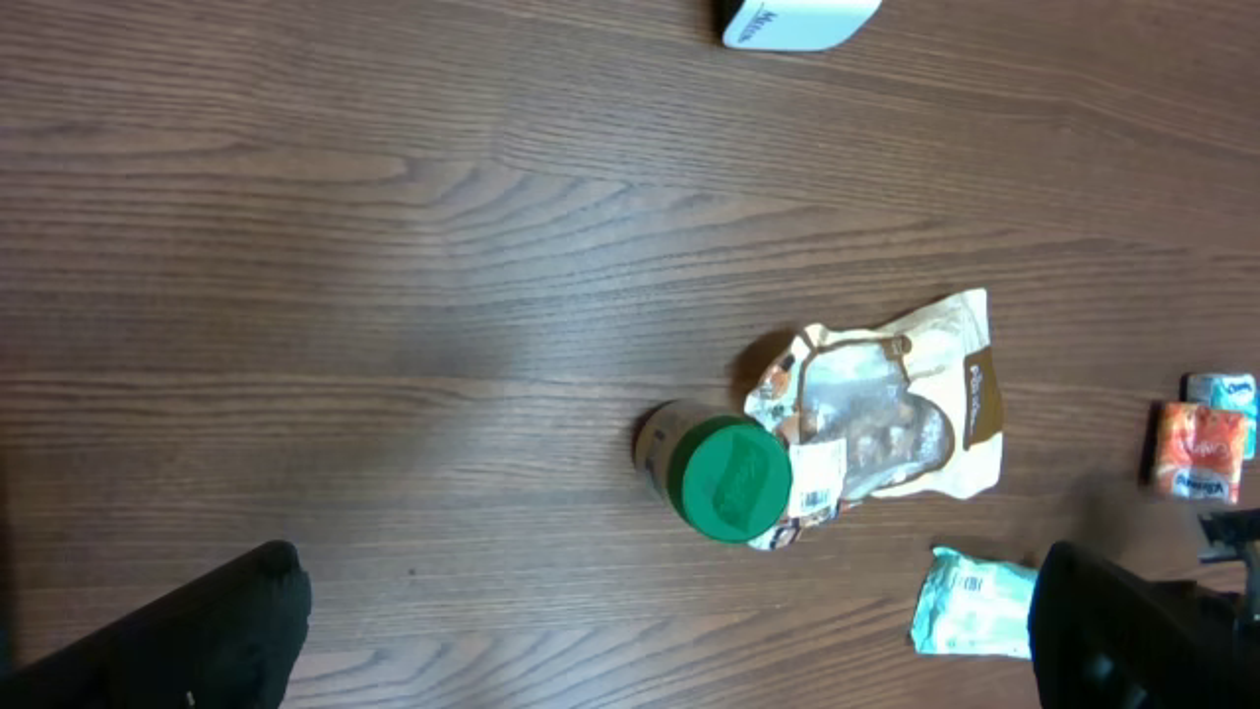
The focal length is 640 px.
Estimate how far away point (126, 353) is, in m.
0.325
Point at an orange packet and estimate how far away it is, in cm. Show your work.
Pixel: (1201, 444)
Endpoints: (1193, 499), (1205, 406)
Size in pixels = √((1205 − 1193)² + (499 − 406)²) = 94 px
Actual size ≈ 7.9 cm
Depth = focal length × actual size ÷ size in pixels = 640 × 7.9 ÷ 94 = 53.8 cm
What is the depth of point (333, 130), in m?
0.344
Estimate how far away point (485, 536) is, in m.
0.386
